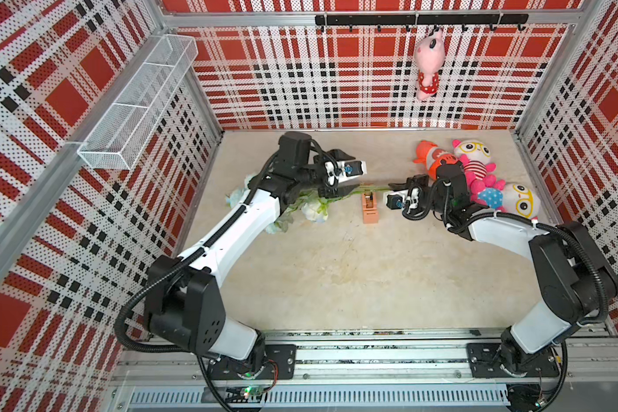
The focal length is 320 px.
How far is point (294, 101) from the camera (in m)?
1.190
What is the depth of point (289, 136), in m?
0.641
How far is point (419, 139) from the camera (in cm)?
124.3
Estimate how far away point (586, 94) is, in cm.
93.3
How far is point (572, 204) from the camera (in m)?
0.999
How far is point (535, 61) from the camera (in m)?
1.048
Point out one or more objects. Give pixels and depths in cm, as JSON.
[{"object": "aluminium base rail", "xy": [613, 361], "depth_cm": 76.5}, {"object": "black hook rail", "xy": [323, 20], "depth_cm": 89.4}, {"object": "white wire mesh basket", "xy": [167, 65], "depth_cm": 79.6}, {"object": "pink hanging plush toy", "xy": [429, 51], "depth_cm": 91.4}]
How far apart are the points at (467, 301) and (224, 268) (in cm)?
65.0
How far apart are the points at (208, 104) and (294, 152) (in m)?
0.703
